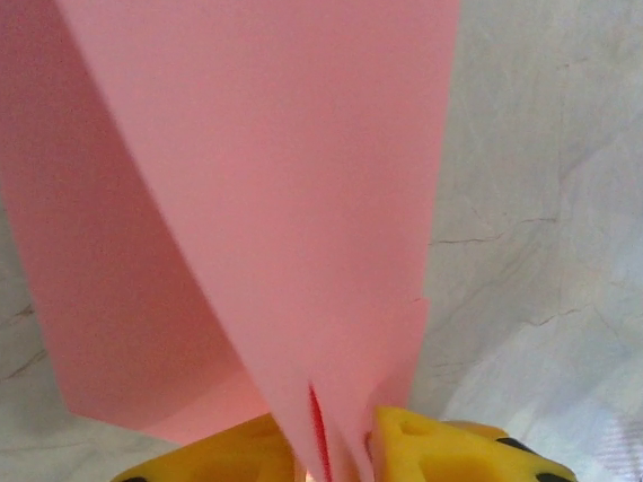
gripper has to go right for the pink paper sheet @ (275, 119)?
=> no
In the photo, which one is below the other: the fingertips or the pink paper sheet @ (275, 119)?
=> In the photo, the fingertips are below the pink paper sheet @ (275, 119).
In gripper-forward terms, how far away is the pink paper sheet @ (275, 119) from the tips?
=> 2.7 cm from the fingertips.
